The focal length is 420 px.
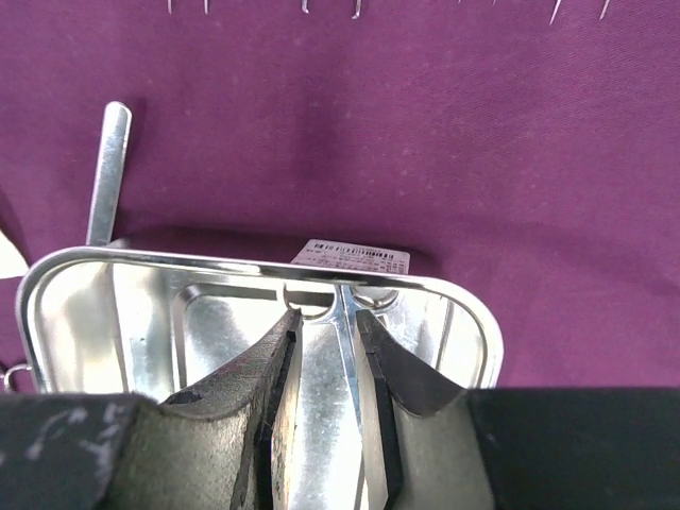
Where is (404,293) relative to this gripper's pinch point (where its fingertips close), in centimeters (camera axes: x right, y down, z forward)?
(3.1, -0.5, 2.7)

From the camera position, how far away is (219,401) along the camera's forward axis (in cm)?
7.0

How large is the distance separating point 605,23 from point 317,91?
0.098 meters

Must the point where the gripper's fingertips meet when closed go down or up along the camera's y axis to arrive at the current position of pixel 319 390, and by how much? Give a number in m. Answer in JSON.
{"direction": "down", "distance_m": 0.043}

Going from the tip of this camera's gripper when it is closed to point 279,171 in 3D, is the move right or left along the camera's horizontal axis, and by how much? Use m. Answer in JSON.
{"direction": "left", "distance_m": 0.019}

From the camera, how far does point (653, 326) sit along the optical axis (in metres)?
0.177

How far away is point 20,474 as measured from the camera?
3.0cm

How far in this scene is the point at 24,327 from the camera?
0.449ft

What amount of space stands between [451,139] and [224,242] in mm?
94

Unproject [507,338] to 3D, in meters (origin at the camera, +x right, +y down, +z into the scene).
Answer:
(0.074, 0.035, 0.183)

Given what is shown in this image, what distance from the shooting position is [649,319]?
17.6cm

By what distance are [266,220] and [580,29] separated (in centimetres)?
12.8

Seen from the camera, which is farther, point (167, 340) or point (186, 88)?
point (167, 340)

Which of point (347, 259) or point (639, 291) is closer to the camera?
point (347, 259)

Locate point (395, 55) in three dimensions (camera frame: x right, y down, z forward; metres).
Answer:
(0.019, -0.069, 0.141)

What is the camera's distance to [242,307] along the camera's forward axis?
18.2 cm

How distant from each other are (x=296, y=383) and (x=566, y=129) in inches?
5.09

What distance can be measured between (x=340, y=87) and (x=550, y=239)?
101 mm

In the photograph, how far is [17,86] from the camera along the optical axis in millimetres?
148

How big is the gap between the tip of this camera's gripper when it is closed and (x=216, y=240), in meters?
0.055

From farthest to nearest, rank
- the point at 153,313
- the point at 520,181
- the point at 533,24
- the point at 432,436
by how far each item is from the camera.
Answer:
the point at 153,313 > the point at 520,181 > the point at 533,24 > the point at 432,436

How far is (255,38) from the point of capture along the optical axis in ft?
0.458

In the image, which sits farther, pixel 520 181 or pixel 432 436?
pixel 520 181

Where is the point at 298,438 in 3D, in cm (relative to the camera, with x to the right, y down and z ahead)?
(-2.1, 9.1, 21.0)

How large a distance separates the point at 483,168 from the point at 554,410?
0.443 feet

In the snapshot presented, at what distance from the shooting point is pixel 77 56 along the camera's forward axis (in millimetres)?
143

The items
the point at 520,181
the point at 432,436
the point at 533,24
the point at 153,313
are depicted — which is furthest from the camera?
the point at 153,313
